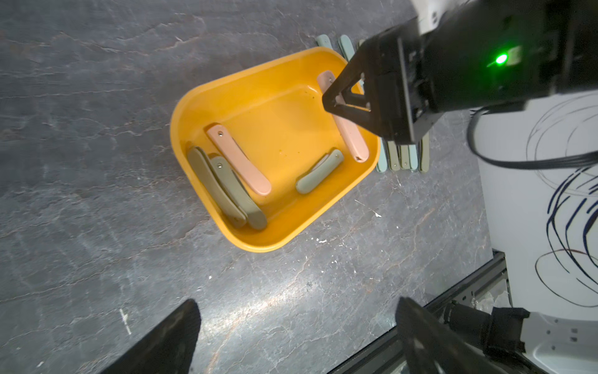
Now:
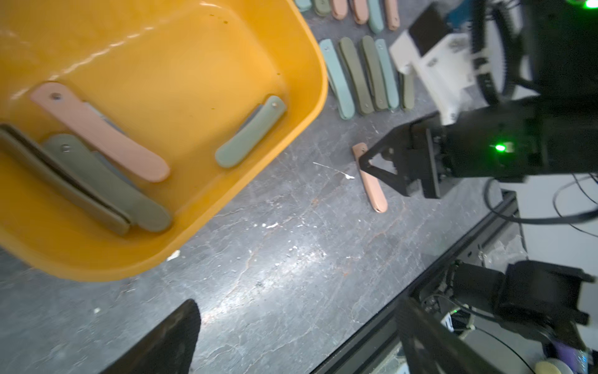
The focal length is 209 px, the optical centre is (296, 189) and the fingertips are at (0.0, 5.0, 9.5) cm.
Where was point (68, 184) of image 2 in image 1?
[221, 188]
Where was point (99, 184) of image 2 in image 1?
[234, 191]
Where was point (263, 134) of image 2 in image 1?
[327, 175]
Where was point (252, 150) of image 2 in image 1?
[318, 184]
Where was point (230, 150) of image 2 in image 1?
[306, 182]
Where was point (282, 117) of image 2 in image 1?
[340, 165]
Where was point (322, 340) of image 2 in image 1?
[346, 343]
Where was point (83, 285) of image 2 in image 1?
[206, 257]
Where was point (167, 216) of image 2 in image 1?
[266, 220]
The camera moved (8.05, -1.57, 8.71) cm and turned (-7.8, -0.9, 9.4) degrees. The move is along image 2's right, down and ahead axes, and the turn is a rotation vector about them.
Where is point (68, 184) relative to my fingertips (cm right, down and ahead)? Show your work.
In image 1: (221, 188)
Lens distortion: small
Corrected for the turn = (221, 188) rotated by (7.8, 0.9, -9.4) degrees = (223, 172)
Shift in x = 223 − 68 = 155 px
Pixels from centre = 223 − 296 = -73 px
Depth = (focal length × move right − pixels from centre × move ahead) / shift = (209 × 8.05 − (-73) × 8.71) / 155 = (1682.45 − (-635.83)) / 155 = 2318.28 / 155 = 15.0 cm
Right of the camera = (x − centre x) × depth / focal length = (68 − 296) × 15.0 / 209 = -16.4 cm
Down from the camera = (y − centre y) × depth / focal length = (184 − 189) × 15.0 / 209 = -0.4 cm
Offset = (right, down, depth) − fingertips = (-16.4, -0.4, 15.0) − (0.0, 5.0, 9.5) = (-16.4, -5.4, 5.5) cm
Between the fingers? no
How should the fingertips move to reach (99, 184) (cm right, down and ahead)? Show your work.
In image 1: (234, 191)
Lens distortion: small
Corrected for the turn = (234, 191) rotated by (7.8, 0.9, -9.4) degrees = (236, 172)
Shift in x = 236 − 99 = 137 px
Pixels from centre = 236 − 296 = -60 px
Depth = (focal length × move right − pixels from centre × move ahead) / shift = (209 × 8.05 − (-60) × 8.71) / 137 = (1682.45 − (-522.6)) / 137 = 2205.05 / 137 = 16.1 cm
Right of the camera = (x − centre x) × depth / focal length = (99 − 296) × 16.1 / 209 = -15.2 cm
Down from the camera = (y − centre y) × depth / focal length = (184 − 189) × 16.1 / 209 = -0.4 cm
Offset = (right, down, depth) − fingertips = (-15.2, -0.4, 16.1) − (0.0, 5.0, 9.5) = (-15.2, -5.4, 6.6) cm
Between the fingers? no
